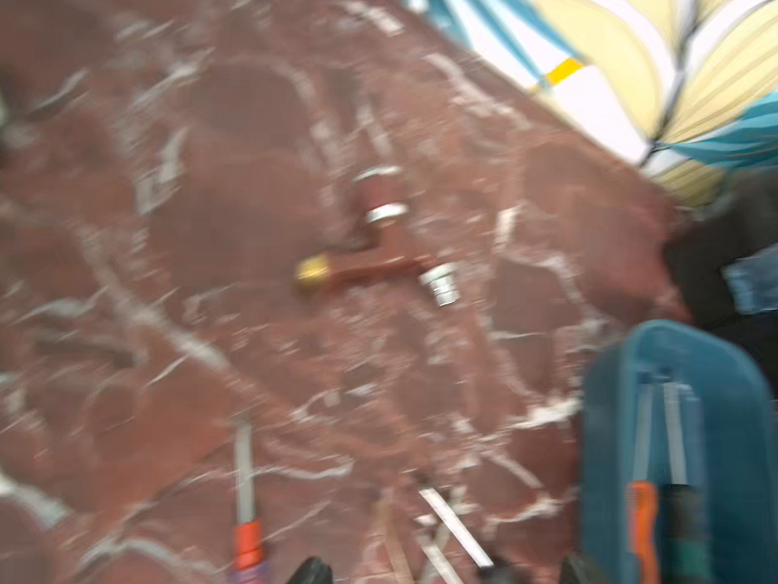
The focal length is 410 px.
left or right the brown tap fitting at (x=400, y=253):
Left.
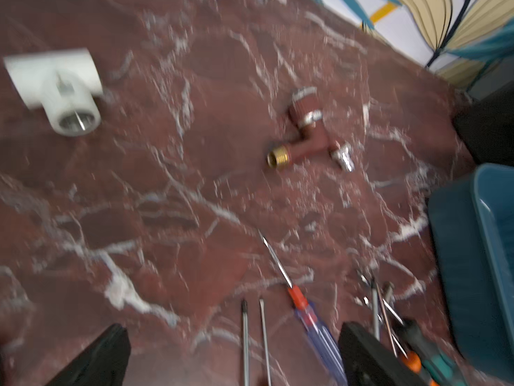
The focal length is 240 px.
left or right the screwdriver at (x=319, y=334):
Right.
